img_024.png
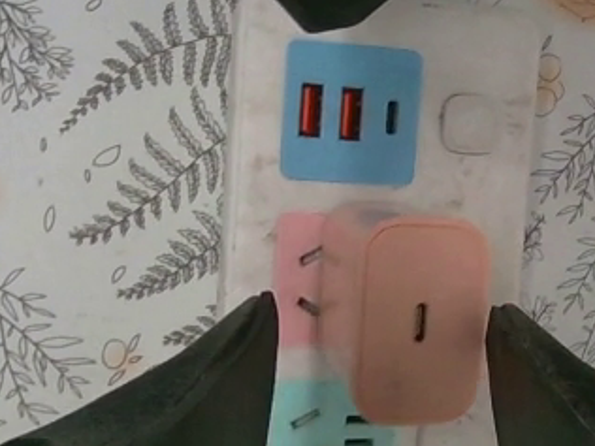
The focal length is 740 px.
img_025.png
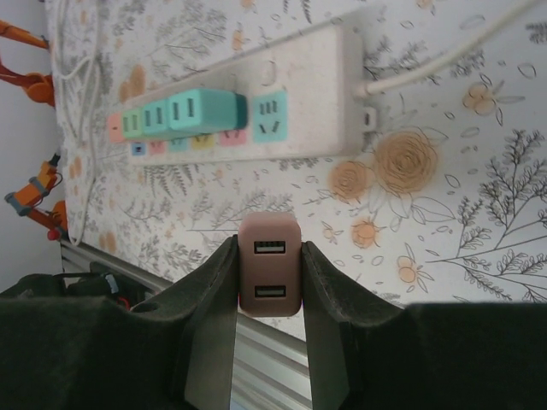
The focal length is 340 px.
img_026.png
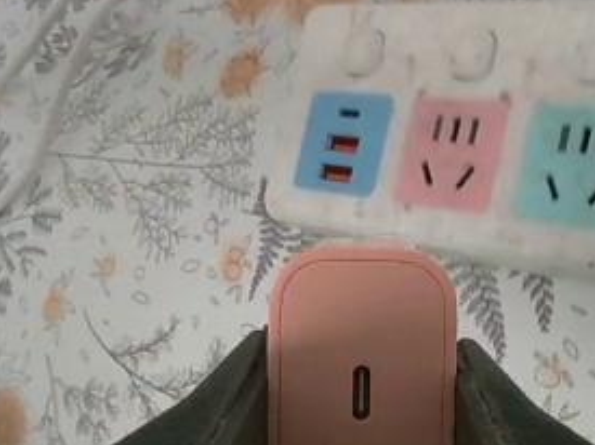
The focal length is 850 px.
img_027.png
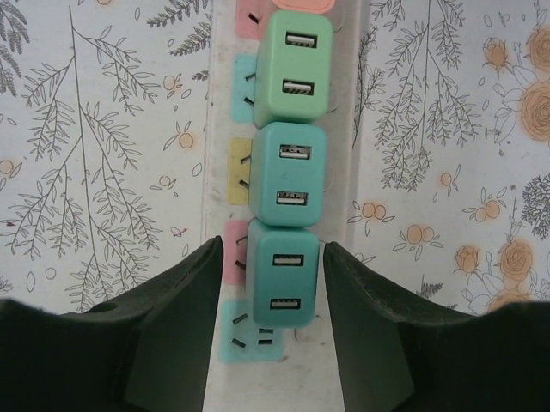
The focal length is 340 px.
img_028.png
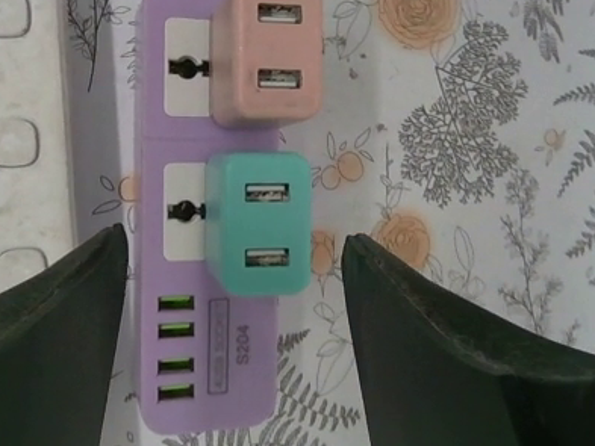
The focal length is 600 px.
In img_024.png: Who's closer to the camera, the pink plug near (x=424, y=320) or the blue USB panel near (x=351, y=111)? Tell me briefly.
It's the pink plug.
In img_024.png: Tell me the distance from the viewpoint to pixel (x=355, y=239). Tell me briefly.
About 15.1 centimetres.
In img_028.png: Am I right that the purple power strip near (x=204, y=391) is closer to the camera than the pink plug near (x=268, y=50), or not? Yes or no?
No
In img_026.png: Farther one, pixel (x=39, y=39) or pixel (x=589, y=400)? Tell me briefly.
Pixel (x=39, y=39) is the farther one.
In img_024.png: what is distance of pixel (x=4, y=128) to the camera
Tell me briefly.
20.3 centimetres, roughly.
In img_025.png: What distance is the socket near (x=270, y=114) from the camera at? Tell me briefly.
Roughly 24.0 centimetres from the viewpoint.
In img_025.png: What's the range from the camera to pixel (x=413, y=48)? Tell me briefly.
Maybe 19.8 centimetres.
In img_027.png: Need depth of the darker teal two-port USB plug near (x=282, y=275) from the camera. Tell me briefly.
13.3 centimetres or so.
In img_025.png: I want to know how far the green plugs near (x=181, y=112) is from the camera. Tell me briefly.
23.7 centimetres.
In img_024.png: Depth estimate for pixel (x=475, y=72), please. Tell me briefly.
I'd estimate 18.5 centimetres.
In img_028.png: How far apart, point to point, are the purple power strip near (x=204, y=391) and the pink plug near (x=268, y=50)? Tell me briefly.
About 12.1 centimetres apart.
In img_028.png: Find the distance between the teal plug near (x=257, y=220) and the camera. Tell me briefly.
I'd estimate 16.4 centimetres.
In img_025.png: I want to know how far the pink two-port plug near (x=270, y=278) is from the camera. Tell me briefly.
It's roughly 13.3 centimetres from the lens.
